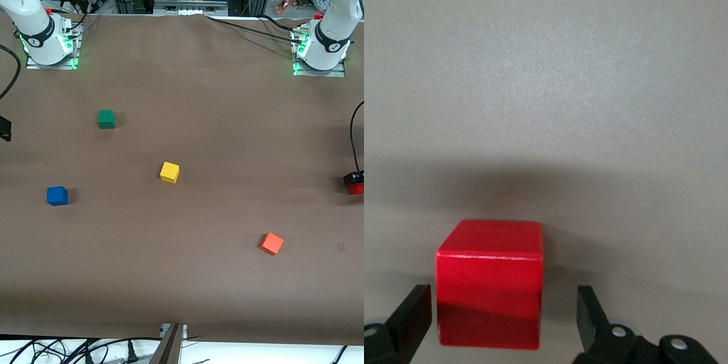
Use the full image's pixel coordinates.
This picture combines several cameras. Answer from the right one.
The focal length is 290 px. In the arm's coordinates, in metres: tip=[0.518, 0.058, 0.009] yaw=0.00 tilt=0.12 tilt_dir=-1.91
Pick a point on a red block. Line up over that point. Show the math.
Red block: at (490, 282)
Going straight down, the gripper lands at: (504, 296)
Error right in the picture: about -0.003 m
Error up in the picture: about 0.025 m
Picture right, in the arm's axes = (cos(yaw), sin(yaw)) = (cos(0.00), sin(0.00)) = (1.000, 0.000)
Picture up, in the arm's axes = (-sin(yaw), cos(yaw)) = (0.000, 1.000)
Move = error right * picture right + error up * picture up = -0.003 * (1.000, 0.000) + 0.025 * (0.000, 1.000) = (-0.003, 0.025) m
New position = tip + move = (0.518, 0.058) + (-0.003, 0.025) = (0.515, 0.083) m
Distance to move = sqrt((-0.003)^2 + 0.025^2) = 0.025 m
Lined up to begin with (within 0.02 m)? 0.025 >= 0.02, so no
